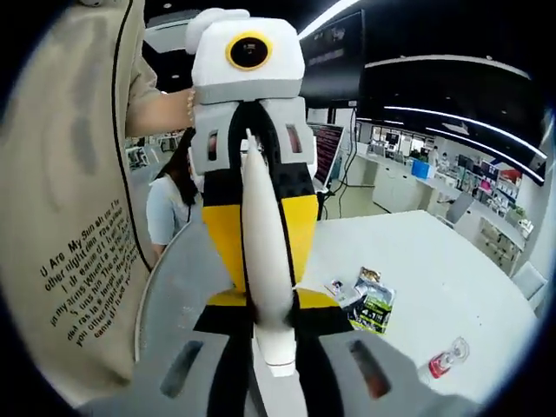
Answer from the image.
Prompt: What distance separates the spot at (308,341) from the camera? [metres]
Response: Somewhere near 0.059 metres.

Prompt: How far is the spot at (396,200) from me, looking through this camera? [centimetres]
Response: It's about 241.5 centimetres away.

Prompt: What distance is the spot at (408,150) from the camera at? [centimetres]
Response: Approximately 426.0 centimetres.

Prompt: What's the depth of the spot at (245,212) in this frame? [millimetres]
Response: 89 millimetres, roughly.

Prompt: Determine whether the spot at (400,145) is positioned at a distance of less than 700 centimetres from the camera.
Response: yes

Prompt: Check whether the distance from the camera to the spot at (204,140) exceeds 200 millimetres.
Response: no

